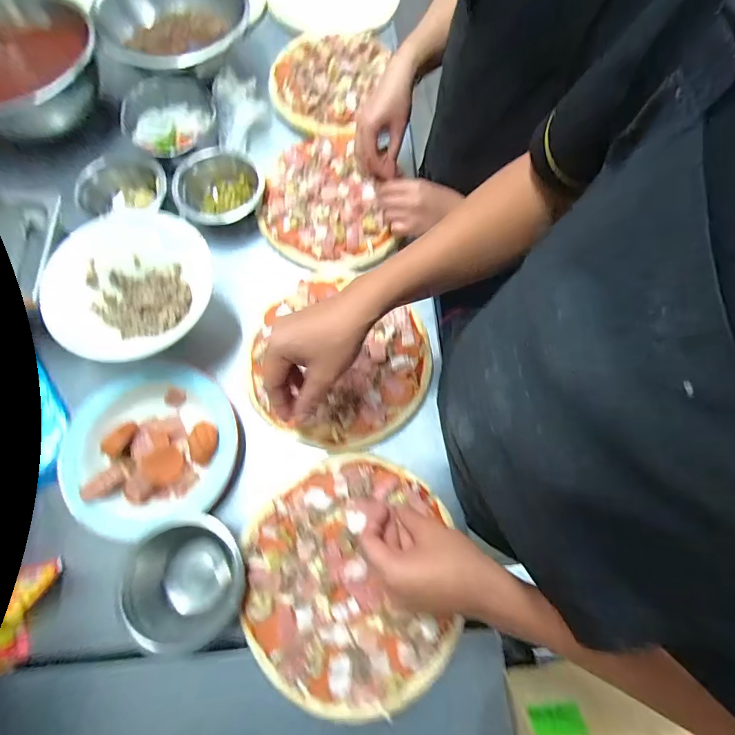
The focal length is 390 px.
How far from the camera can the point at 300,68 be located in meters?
0.674

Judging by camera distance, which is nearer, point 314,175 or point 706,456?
point 706,456

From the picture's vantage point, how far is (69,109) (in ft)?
1.993

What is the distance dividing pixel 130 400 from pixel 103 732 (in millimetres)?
366

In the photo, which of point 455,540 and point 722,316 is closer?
point 722,316

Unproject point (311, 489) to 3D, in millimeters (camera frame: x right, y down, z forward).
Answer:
(-66, 144, 456)

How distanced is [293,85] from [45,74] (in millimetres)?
420

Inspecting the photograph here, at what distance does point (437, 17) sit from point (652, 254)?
21.43 inches

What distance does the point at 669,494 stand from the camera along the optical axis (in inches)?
6.48

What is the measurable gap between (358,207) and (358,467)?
1.245 ft

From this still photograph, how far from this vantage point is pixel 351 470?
47.4 centimetres

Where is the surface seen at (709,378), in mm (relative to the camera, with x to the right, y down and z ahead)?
(136, 5, 153)

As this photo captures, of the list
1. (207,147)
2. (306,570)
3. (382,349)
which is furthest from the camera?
(207,147)

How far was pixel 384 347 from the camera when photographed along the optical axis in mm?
517

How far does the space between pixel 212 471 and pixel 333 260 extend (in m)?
0.335

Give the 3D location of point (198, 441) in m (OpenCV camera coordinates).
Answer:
(-0.206, 0.090, 0.472)

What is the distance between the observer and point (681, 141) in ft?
0.542

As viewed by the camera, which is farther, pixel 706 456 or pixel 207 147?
pixel 207 147

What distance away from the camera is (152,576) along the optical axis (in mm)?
407

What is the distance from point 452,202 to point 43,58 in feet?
2.396

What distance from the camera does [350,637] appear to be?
403mm

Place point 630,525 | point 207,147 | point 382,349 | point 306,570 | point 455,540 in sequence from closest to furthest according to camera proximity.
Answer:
point 630,525 → point 455,540 → point 306,570 → point 382,349 → point 207,147

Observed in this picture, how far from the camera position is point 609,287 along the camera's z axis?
0.191 meters
